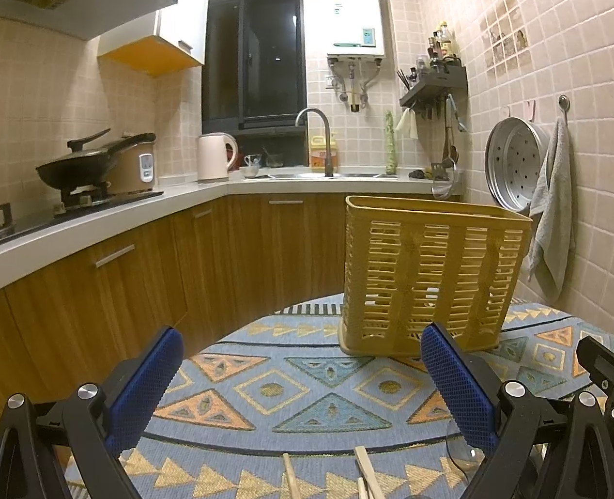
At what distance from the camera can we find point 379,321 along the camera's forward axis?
268 mm

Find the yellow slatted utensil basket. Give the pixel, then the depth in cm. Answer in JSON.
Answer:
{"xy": [428, 283], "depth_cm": 25.0}

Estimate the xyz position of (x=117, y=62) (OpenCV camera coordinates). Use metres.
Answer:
(-0.952, -0.937, 1.051)

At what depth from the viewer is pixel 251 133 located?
5.781 feet

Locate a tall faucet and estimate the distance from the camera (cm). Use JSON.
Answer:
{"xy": [329, 153], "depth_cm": 156.8}

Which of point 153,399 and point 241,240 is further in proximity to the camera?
point 241,240

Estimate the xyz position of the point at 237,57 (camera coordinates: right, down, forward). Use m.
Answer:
(-0.453, -1.266, 1.633)

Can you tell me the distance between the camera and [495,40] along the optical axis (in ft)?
2.123

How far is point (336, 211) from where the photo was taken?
124.5 centimetres

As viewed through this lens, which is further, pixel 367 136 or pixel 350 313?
pixel 367 136

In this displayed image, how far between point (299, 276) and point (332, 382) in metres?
1.106

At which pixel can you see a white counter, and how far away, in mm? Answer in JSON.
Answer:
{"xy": [62, 229], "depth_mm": 401}

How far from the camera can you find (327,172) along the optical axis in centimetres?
158.0

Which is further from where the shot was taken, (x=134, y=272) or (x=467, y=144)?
(x=467, y=144)

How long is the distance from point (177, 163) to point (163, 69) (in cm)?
57.7

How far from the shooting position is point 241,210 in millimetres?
1277

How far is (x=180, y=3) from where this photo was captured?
38.42 inches

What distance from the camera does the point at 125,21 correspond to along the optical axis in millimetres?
772

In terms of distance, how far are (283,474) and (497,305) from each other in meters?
0.252

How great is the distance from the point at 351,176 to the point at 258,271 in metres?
0.768
